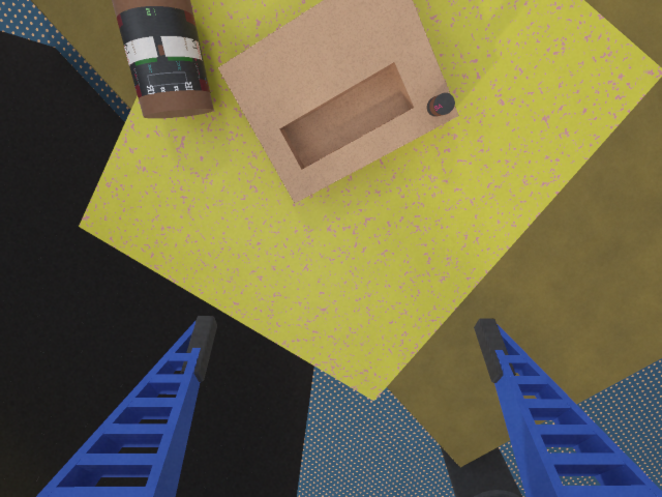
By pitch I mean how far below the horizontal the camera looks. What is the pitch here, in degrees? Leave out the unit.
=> 72
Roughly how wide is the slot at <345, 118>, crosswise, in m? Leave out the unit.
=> 0.04
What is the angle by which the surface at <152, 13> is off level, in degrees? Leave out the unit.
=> 20
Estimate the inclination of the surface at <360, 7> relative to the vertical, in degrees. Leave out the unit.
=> 90
